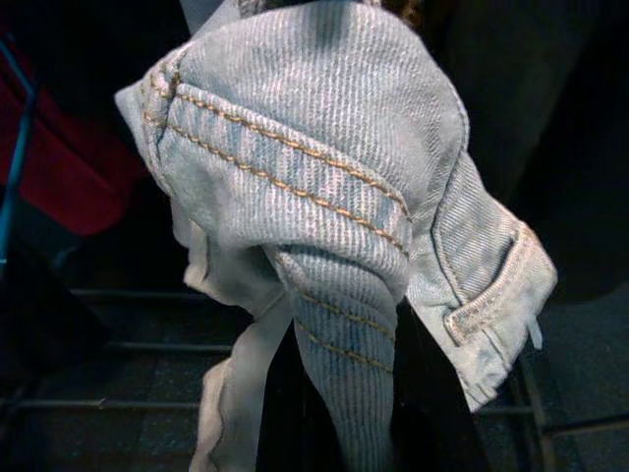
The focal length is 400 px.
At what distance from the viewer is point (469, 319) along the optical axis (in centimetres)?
11.8

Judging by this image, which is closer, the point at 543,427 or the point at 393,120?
the point at 393,120

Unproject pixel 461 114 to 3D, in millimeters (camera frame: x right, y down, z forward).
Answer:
(31, -24, 83)

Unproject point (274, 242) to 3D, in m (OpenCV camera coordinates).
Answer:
(-0.006, 0.002, 0.062)

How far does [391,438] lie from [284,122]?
0.053 metres

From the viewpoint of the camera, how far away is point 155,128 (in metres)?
0.073

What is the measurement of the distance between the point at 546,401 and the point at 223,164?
3.252ft

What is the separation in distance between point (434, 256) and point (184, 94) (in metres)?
0.077

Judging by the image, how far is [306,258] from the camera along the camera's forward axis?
0.060 metres

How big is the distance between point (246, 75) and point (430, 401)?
6.0 cm

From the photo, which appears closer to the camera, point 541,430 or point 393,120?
point 393,120

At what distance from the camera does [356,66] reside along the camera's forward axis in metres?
0.065

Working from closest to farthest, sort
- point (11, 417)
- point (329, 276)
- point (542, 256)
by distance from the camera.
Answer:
point (329, 276) → point (542, 256) → point (11, 417)

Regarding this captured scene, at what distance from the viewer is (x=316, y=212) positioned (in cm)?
6.0

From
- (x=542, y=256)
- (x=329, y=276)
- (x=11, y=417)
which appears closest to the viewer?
(x=329, y=276)

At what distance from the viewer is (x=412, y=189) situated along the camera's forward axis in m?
0.070

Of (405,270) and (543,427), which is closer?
(405,270)

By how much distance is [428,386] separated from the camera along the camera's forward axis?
6.3cm

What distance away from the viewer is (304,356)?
0.061 m

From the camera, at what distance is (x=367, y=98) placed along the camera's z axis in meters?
0.066

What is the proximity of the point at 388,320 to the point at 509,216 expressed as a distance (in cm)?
7.7

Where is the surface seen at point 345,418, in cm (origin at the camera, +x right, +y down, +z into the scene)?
(0.5, 2.9, 6.0)
